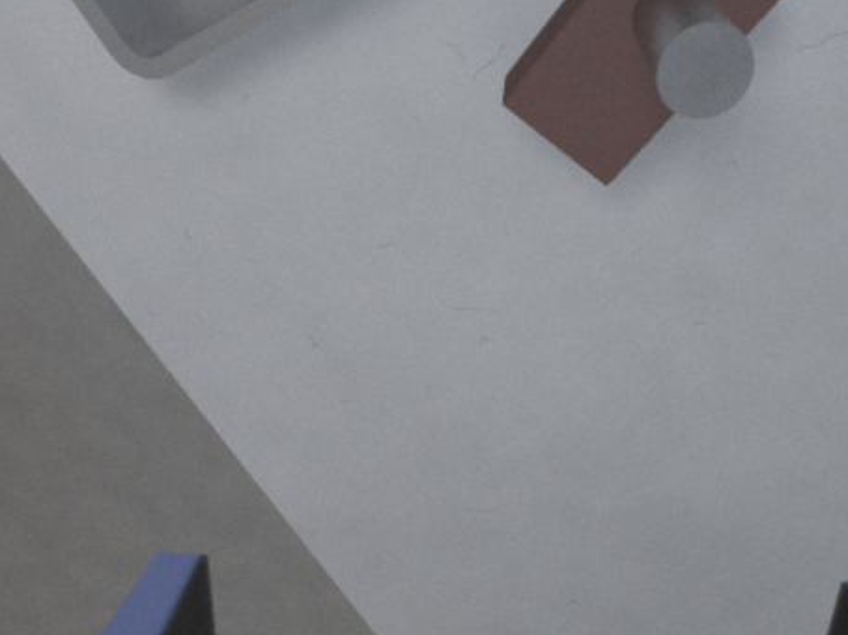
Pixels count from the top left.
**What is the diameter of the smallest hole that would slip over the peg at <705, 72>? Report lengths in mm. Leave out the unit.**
22

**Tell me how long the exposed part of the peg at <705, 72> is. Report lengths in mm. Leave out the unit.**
59

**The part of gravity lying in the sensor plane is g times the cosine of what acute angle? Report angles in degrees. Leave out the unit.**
58

